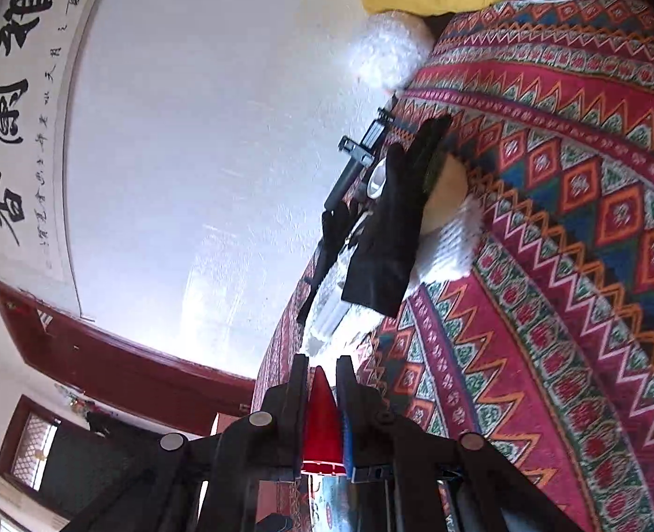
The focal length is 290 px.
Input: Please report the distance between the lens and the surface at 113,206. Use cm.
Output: Estimated at 66.7 cm.
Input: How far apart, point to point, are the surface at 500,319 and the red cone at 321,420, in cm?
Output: It's about 14.4 cm.
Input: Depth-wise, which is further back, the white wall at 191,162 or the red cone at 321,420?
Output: The white wall is the more distant one.
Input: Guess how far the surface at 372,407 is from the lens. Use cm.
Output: Close to 8.5 cm.
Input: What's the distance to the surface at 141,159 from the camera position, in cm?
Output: The surface at 141,159 sits about 60.5 cm away.
